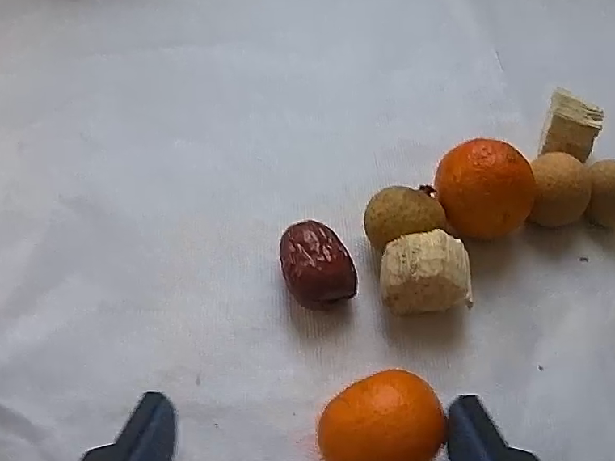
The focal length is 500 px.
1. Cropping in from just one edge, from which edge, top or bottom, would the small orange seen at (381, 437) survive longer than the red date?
Top
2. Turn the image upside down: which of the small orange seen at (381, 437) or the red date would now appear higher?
The small orange
